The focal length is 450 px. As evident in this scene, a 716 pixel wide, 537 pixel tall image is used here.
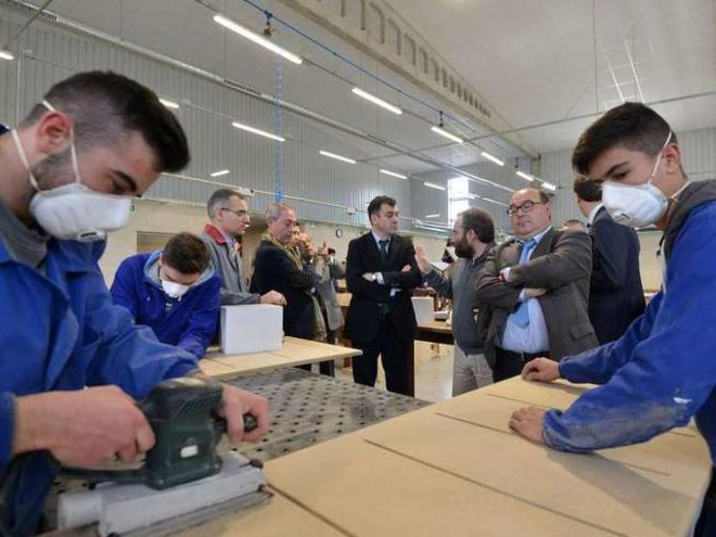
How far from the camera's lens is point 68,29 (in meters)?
4.66

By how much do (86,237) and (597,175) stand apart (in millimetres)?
1100

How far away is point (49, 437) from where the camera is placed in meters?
0.55

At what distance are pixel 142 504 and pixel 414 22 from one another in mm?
6846

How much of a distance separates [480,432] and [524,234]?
1.36 metres

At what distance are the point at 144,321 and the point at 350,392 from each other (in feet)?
3.42

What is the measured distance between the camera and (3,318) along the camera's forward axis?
620 millimetres

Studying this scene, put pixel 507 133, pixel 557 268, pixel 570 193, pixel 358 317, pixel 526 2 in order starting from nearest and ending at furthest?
pixel 557 268 → pixel 358 317 → pixel 526 2 → pixel 507 133 → pixel 570 193

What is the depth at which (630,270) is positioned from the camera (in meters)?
2.12

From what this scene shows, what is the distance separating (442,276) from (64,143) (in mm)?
2389

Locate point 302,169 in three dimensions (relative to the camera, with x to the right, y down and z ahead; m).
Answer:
(-1.37, -2.43, 11.07)

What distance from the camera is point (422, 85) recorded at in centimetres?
662

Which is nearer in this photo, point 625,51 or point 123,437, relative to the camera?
point 123,437

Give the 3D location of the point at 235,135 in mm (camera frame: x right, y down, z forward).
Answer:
(-2565, -2807, 9458)

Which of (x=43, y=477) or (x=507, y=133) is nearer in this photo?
(x=43, y=477)

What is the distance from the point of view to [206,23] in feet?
21.2

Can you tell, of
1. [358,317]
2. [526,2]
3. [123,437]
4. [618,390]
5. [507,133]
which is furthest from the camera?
[507,133]

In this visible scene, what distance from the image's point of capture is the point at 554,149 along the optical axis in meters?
12.3

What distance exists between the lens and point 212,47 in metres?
7.09

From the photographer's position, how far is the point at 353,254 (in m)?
2.87

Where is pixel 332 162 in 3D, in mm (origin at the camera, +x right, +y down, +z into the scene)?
(-677, -2834, 11972)

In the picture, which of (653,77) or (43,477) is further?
(653,77)

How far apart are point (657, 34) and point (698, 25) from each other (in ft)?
1.55
